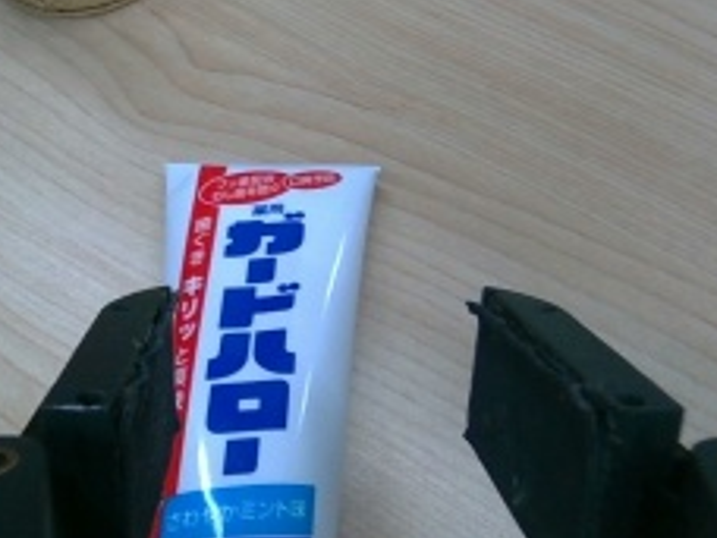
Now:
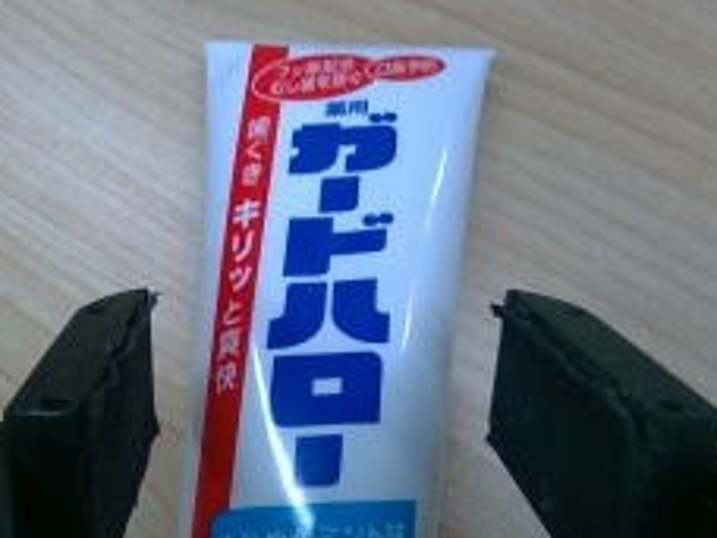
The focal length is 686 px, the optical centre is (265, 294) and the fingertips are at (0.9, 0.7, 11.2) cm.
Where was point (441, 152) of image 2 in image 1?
[340, 239]
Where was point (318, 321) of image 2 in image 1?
[243, 360]
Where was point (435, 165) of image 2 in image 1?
[335, 248]
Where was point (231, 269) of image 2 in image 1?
[180, 325]
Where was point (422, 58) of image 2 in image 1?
[324, 173]
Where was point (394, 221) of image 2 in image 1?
[300, 288]
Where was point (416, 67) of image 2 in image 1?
[320, 179]
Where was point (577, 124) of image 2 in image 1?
[446, 218]
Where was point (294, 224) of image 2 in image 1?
[227, 292]
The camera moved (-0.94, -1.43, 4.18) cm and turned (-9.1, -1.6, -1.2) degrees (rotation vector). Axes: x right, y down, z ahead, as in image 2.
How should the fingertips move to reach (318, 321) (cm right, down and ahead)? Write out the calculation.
In image 1: (243, 360)
Lens distortion: small
Corrected for the turn = (243, 360) rotated by (9.1, 1.6, 1.2) degrees = (262, 251)
Parallax in y = 251 - 321 = -70 px
Pixels from centre = 251 - 294 = -43 px
Depth = (focal length · move down - pixels from centre · move ahead) / parallax = (686 · (-1.43) - (-43) · 4.18) / (-70) = (-980.98 - (-179.74)) / (-70) = -801.24 / (-70) = 11.4 cm
Right of the camera = (x - centre x) · depth / focal length = (318 - 265) · 11.4 / 686 = 0.9 cm
Down from the camera = (y - centre y) · depth / focal length = (321 - 294) · 11.4 / 686 = 0.4 cm
From the fingertips = (right, down, depth) - fingertips = (0.9, 0.4, 11.4) - (0.9, 0.7, 11.2) = (0.0, -0.3, 0.2) cm
If I closed now, would that point be between the fingertips? yes
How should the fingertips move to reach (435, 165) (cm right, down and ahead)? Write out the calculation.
In image 1: (335, 248)
Lens distortion: small
Corrected for the turn = (335, 248) rotated by (9.1, 1.6, 1.2) degrees = (358, 138)
Parallax in x = 358 - 435 = -77 px
Pixels from centre = 358 - 265 = 93 px
Depth = (focal length · move right - pixels from centre · move ahead) / parallax = (686 · (-0.94) - 93 · 4.18) / (-77) = (-644.84 - 388.74) / (-77) = -1033.58 / (-77) = 13.4 cm
Right of the camera = (x - centre x) · depth / focal length = (435 - 265) · 13.4 / 686 = 3.3 cm
Down from the camera = (y - centre y) · depth / focal length = (165 - 294) · 13.4 / 686 = -2.5 cm
From the fingertips = (right, down, depth) - fingertips = (3.3, -2.5, 13.4) - (0.9, 0.7, 11.2) = (2.4, -3.2, 2.2) cm
If I closed now, would that point be between the fingertips? no
